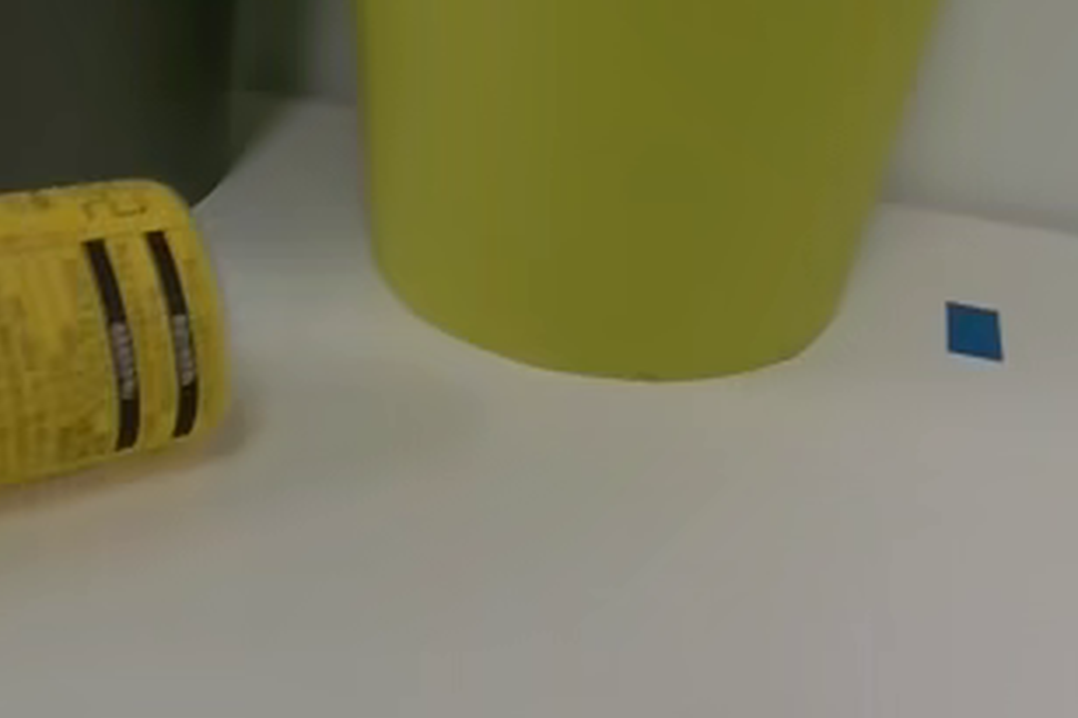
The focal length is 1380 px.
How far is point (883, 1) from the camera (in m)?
0.363
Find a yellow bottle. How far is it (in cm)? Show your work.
Location: (15, 337)
Edge pixels: (39, 194), (73, 469)
Span in the image = sqrt((73 - 39)^2 + (469 - 194)^2) = 277 px
Physical span: about 6.2 cm
Depth = focal length * physical span / span in the image = 1380 * 6.2 / 277 = 30.9 cm
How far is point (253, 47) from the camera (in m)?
0.535
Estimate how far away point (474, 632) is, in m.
0.305
